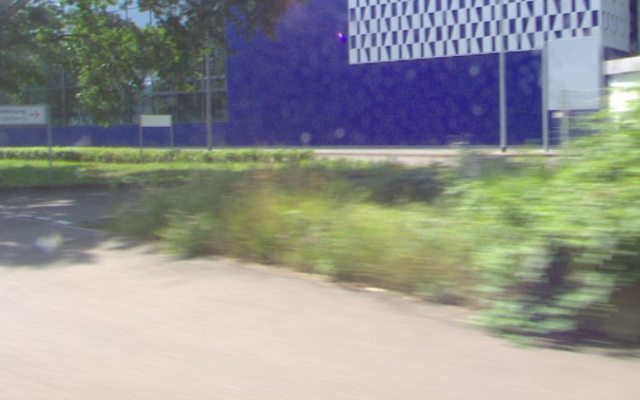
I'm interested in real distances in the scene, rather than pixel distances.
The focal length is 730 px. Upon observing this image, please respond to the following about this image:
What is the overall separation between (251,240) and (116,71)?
1908cm

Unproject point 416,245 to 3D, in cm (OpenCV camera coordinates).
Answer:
(80, 36, 594)

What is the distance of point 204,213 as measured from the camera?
8.60 m

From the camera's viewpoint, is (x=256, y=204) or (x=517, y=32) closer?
(x=256, y=204)

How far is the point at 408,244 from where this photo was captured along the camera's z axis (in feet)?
20.1

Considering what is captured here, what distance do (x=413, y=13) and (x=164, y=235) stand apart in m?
33.0

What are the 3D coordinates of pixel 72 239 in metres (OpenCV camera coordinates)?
(-3.10, 0.46, 9.84)

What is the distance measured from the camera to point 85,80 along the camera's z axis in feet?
87.9

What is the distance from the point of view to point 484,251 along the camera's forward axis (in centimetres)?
585

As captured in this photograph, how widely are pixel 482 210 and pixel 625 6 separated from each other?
1294 inches

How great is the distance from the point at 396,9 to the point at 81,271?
1353 inches

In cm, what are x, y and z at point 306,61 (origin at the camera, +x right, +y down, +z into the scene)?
(-73, -806, 4400)

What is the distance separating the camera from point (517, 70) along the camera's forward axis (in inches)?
1384

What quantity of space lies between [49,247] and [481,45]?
30.6 metres

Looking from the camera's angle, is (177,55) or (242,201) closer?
(242,201)

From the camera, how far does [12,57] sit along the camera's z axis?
26729 millimetres

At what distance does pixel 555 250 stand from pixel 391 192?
18.6 feet

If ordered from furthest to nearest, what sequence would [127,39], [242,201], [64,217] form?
[127,39] > [64,217] > [242,201]

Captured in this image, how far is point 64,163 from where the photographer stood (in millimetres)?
32810

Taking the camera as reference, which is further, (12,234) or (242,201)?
(12,234)

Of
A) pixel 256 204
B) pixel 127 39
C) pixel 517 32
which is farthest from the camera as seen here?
pixel 517 32

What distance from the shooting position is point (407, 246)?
582 cm

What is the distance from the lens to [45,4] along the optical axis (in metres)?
21.4
